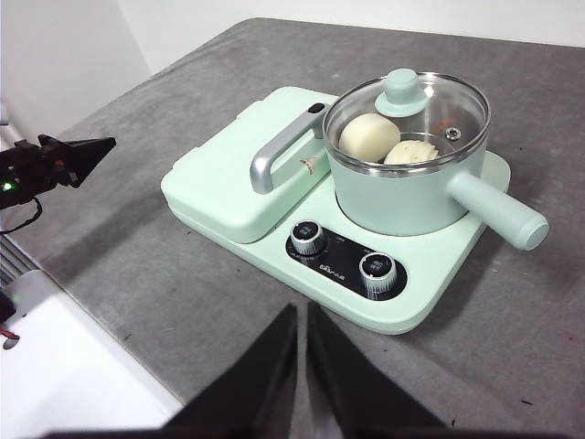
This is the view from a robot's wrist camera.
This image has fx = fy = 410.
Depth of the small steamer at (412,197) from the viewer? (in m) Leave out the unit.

0.37

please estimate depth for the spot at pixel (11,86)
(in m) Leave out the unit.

1.29

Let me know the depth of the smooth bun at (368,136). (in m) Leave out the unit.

0.43

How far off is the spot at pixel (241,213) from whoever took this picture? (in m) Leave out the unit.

0.44

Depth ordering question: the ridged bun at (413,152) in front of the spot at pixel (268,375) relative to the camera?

no

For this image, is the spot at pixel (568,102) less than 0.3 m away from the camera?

no

